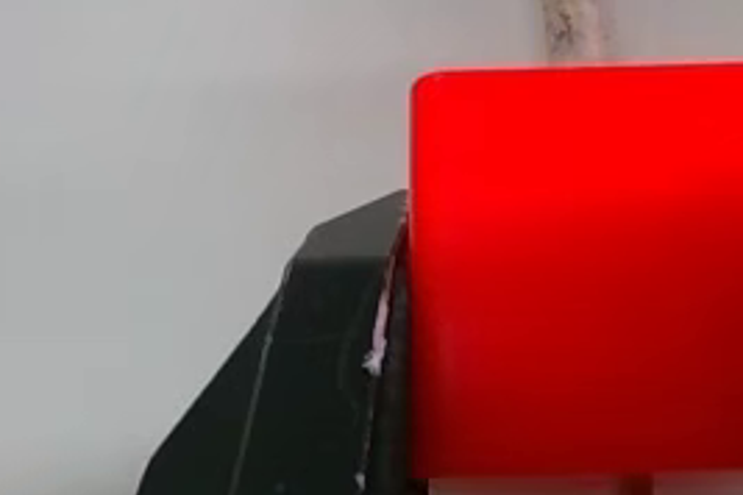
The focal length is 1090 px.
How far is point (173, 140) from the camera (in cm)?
10.5
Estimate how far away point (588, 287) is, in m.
0.077
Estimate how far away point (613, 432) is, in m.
0.073
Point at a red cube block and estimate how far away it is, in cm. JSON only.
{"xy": [610, 268], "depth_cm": 7.7}
